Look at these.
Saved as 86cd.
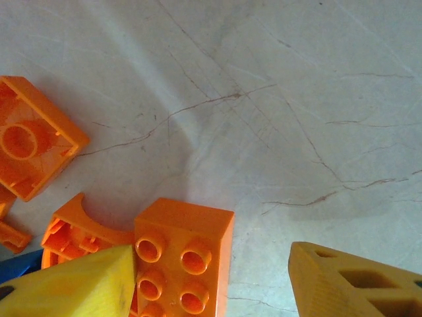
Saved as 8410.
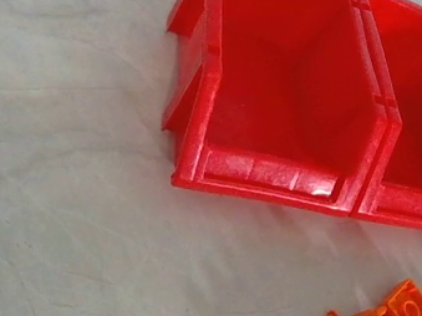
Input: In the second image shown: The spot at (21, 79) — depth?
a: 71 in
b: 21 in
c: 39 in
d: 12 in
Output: d
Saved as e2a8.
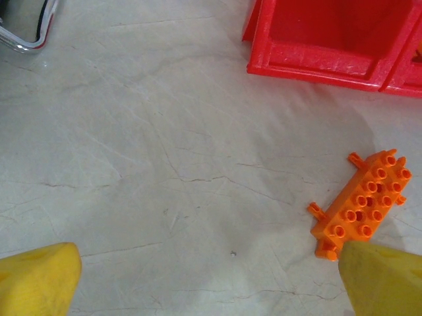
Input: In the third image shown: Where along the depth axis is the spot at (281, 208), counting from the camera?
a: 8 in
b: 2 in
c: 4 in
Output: a
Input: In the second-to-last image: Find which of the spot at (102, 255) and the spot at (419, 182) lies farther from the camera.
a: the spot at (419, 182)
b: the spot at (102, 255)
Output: a
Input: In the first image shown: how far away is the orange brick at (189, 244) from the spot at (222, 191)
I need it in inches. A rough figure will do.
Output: 1 in
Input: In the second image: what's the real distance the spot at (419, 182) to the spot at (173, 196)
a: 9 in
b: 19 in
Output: a
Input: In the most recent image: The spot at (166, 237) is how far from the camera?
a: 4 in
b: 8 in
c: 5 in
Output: b
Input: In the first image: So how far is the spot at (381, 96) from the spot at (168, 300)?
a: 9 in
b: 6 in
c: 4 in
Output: c
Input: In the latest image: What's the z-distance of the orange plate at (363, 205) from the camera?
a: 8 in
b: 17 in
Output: a
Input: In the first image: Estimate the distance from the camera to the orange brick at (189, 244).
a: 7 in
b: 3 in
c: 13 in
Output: b
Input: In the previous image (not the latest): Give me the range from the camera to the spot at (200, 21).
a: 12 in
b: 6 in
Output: a
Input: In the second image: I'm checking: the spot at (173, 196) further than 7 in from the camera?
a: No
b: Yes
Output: b
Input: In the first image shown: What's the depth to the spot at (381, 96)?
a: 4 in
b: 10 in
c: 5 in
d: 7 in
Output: a
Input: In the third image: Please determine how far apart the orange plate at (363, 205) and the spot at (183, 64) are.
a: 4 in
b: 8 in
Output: b
